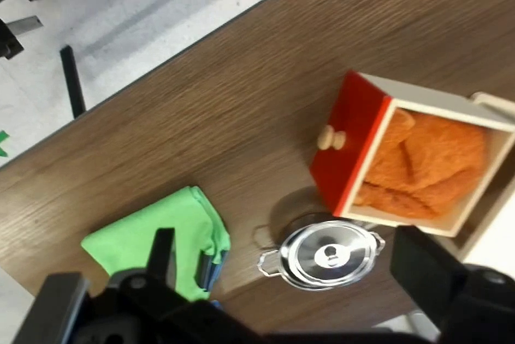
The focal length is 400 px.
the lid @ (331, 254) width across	105 mm.
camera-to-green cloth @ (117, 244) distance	469 mm.
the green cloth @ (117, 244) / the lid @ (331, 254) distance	250 mm.
